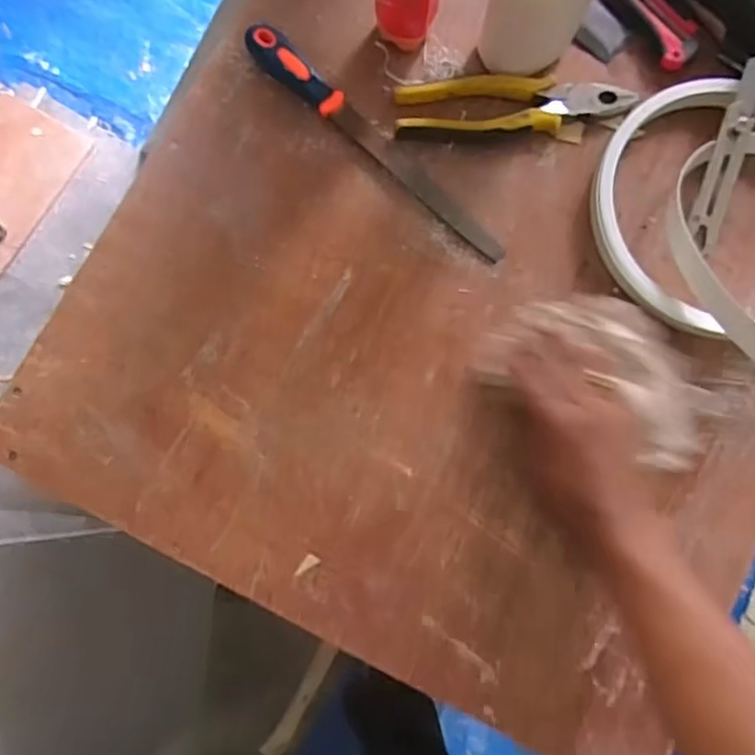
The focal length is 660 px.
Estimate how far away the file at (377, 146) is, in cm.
57.3
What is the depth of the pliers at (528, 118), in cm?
58.4
